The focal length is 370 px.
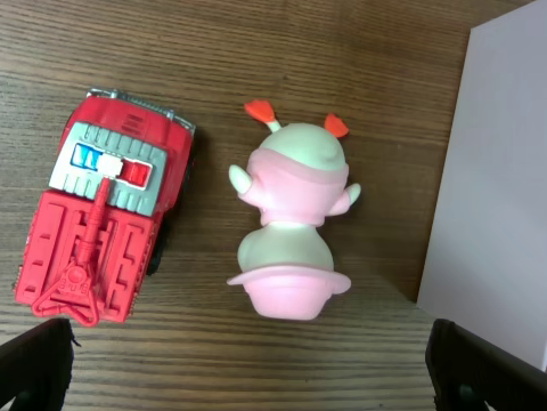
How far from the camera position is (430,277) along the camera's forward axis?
24.8 centimetres

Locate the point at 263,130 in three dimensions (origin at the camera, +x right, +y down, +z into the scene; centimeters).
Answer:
(-0.6, -4.5, 22.3)

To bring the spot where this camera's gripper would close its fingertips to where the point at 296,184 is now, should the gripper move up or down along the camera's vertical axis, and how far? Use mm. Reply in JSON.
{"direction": "up", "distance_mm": 45}

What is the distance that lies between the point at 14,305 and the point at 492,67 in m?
0.310

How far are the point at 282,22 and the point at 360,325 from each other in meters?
0.202

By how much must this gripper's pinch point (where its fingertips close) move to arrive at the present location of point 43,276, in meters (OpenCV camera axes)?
(-0.083, -0.006, 0.043)

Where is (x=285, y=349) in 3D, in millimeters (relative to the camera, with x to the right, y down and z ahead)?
(8, 95, 244)

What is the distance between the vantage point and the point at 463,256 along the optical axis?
0.735ft

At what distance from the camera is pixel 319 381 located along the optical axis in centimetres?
25.3

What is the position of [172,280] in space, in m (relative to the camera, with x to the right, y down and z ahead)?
(-0.061, 0.045, 0.219)

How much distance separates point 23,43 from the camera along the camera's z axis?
0.185 meters

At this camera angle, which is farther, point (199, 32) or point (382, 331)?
point (382, 331)

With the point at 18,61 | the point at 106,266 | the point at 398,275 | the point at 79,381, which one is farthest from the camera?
the point at 398,275

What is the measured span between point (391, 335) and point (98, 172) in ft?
0.725

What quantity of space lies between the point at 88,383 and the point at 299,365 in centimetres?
13.2

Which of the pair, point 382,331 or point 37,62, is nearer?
point 37,62

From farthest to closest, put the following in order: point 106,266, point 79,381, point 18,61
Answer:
1. point 79,381
2. point 18,61
3. point 106,266

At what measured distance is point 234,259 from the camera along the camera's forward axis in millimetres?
228

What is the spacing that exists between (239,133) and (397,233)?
0.126m

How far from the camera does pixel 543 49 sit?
7.70 inches

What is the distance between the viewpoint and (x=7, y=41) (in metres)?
0.183

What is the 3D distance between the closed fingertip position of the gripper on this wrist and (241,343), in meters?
0.151

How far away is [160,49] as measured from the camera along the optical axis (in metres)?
0.203

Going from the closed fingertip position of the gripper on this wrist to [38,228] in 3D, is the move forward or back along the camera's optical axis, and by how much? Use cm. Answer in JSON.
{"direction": "forward", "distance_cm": 4.3}

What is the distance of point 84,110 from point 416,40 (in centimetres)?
20.5

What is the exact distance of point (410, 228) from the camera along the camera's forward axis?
0.845 ft

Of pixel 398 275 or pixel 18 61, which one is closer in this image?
pixel 18 61
